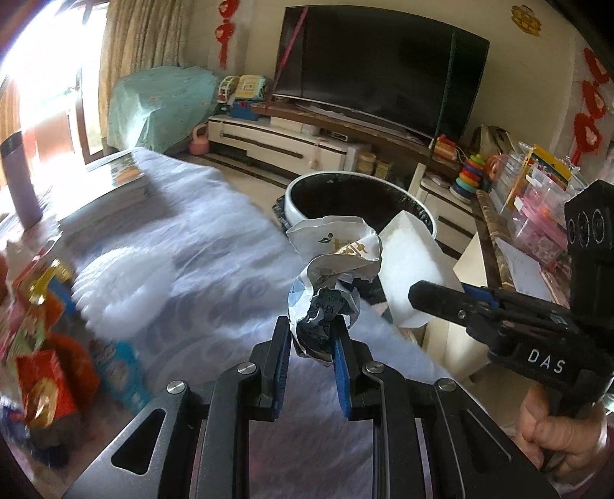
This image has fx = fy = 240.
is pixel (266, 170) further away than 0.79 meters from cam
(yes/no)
yes
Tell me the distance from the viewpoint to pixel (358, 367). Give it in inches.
3.1 inches
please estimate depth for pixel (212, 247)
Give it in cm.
23.8 centimeters
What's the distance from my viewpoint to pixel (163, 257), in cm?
21.3 centimeters
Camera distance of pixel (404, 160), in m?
1.141 meters
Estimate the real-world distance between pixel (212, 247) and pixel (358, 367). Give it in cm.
20.7 centimeters
